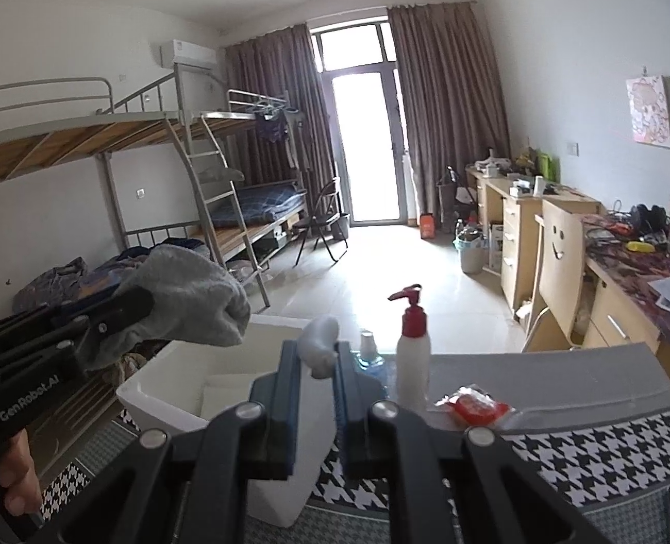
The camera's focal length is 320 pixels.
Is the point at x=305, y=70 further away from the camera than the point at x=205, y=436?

Yes

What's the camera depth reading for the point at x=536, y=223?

143 cm

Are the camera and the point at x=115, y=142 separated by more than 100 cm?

Yes

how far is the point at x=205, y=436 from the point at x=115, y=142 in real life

240 cm

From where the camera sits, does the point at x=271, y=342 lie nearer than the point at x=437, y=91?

Yes

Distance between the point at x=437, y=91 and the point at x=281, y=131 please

178 cm

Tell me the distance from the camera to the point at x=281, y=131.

270 cm

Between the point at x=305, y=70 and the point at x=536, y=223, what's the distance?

308 cm

